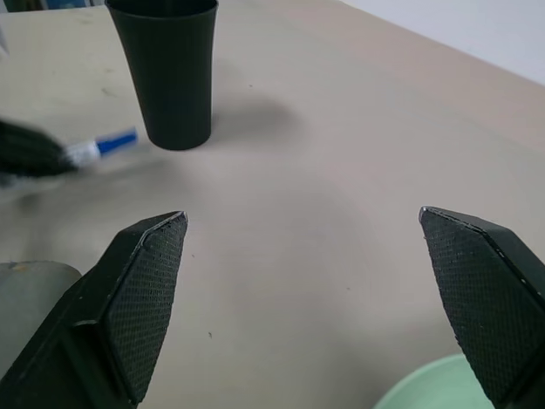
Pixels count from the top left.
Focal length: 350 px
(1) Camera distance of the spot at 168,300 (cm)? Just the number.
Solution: 8.8
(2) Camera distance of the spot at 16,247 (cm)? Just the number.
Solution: 23.0
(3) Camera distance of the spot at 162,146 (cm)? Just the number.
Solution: 31.7
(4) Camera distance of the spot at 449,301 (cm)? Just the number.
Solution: 8.6
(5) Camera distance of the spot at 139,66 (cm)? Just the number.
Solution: 26.6
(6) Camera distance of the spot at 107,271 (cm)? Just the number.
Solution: 6.5
